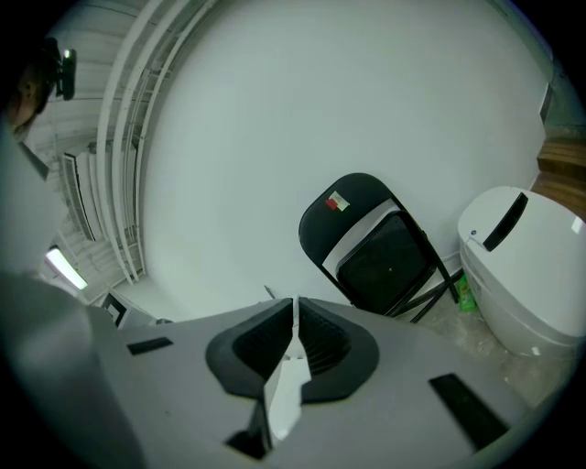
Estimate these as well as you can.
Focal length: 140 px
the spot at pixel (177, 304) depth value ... 55.6 inches
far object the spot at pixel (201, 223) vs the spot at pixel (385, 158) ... the spot at pixel (201, 223)
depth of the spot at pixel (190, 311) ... 53.6 inches
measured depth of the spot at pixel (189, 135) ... 28.8 inches
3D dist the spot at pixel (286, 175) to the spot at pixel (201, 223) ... 29.4 inches
